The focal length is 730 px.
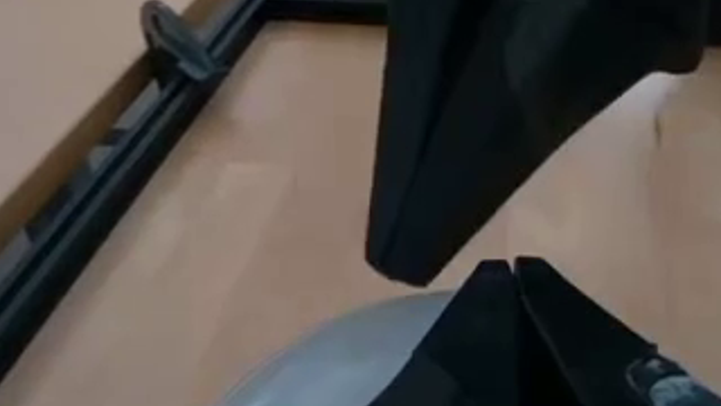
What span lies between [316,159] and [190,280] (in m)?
0.111

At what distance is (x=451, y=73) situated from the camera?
0.433 ft

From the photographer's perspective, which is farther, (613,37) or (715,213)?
(715,213)

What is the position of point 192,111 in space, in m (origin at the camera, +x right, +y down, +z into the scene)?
(-0.108, -0.060, 0.490)

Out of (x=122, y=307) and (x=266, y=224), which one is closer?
(x=122, y=307)

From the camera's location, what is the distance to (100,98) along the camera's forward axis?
20.44 inches

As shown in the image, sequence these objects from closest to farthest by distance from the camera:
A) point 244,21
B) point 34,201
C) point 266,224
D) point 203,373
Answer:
point 203,373
point 266,224
point 34,201
point 244,21

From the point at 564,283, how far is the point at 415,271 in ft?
0.128

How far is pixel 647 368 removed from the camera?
0.069 meters

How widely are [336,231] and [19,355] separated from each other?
0.519 feet

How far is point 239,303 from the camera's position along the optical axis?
1.198 feet

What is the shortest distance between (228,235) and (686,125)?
28.6 cm

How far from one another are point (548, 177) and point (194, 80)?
9.45 inches

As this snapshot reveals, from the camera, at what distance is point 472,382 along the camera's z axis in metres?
0.068

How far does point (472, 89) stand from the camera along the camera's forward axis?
0.421 feet

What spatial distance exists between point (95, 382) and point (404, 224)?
255mm

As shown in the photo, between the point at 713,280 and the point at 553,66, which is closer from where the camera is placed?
the point at 553,66

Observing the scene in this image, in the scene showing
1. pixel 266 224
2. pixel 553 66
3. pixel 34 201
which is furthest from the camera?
pixel 34 201

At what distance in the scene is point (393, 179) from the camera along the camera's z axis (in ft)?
0.431

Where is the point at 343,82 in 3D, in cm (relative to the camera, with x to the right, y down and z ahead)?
(-1.0, -8.4, 51.1)

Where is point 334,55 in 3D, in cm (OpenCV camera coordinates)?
(-1.8, -10.9, 53.9)

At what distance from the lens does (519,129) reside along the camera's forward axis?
129 millimetres

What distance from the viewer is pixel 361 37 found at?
55.7 cm
